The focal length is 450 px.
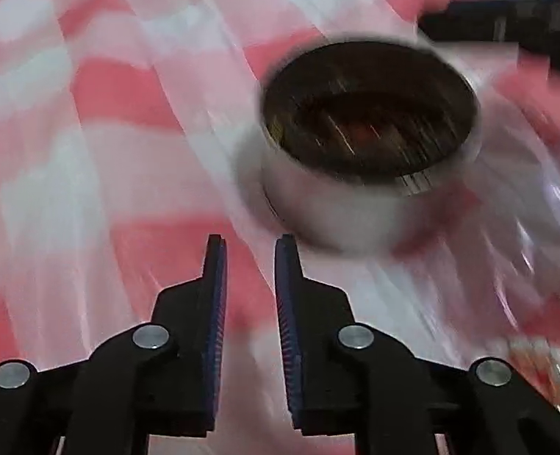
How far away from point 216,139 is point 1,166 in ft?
0.36

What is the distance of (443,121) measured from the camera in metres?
0.20

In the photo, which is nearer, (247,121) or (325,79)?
(325,79)

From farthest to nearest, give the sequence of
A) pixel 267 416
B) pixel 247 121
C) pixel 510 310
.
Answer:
pixel 247 121, pixel 510 310, pixel 267 416

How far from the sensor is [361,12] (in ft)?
0.91

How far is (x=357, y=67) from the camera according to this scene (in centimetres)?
21.3

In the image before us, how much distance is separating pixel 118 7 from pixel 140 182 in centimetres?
16.7

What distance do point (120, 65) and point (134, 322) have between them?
0.489 feet

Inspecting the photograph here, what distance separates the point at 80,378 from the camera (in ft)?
0.23

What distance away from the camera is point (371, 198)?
162mm

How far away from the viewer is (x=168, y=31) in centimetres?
26.0

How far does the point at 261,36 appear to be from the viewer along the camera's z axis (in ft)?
0.87

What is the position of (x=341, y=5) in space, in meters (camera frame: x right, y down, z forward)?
(0.044, -0.149, 0.282)

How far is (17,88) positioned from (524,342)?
0.30 metres

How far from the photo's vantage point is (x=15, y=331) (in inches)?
5.93

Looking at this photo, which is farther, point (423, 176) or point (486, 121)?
point (486, 121)

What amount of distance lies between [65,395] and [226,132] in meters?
0.18

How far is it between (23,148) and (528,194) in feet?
0.82

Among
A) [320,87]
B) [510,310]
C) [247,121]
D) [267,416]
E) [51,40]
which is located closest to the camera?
[267,416]

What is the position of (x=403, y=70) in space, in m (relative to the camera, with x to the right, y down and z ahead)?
(0.062, -0.075, 0.209)

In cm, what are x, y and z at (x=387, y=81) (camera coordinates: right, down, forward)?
(5.4, -7.0, 21.3)

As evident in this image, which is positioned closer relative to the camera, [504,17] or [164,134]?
[504,17]

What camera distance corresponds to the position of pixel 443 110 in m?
0.20
